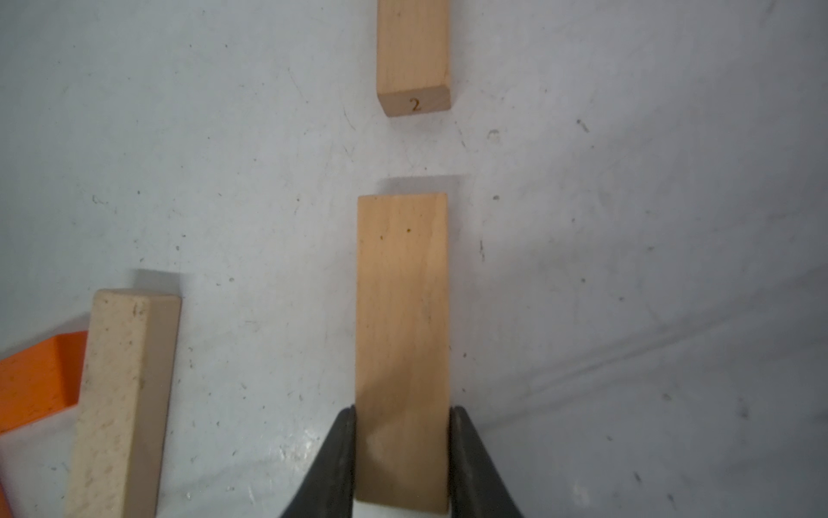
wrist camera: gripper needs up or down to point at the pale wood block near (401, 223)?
up

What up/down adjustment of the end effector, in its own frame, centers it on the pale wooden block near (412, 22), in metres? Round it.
up 0.11

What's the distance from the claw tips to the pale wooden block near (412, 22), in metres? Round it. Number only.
0.12

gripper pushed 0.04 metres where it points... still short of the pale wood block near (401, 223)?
No

